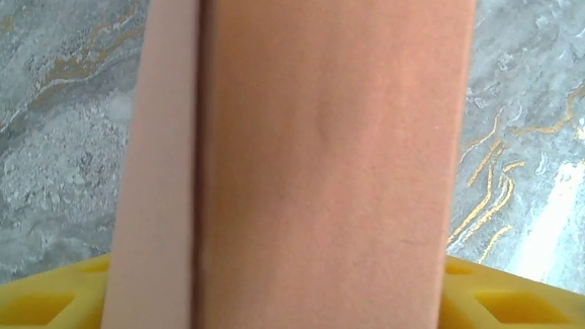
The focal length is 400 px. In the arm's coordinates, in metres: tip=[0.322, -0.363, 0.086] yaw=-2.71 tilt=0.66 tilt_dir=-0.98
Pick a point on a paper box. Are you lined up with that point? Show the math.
Paper box: at (325, 131)
Going straight down, the gripper lands at: (274, 270)
Gap right in the picture ≈ 0.012 m
Gap up in the picture ≈ 0.024 m
Picture right, in the arm's axes = (cos(yaw), sin(yaw)) = (cos(-2.71), sin(-2.71)) = (-0.908, -0.418)
Picture up, in the arm's axes = (-sin(yaw), cos(yaw)) = (0.418, -0.908)
Move = gap right × picture right + gap up × picture up = 0.012 × (-0.908, -0.418) + 0.024 × (0.418, -0.908) = (-0.001, -0.027) m
New position = tip + move = (0.322, -0.363) + (-0.001, -0.027) = (0.321, -0.390) m
Distance to move = √((-0.001)² + (-0.027)²) = 0.027 m
Lined up (within 0.02 m)? 0.027 ≥ 0.02, so no
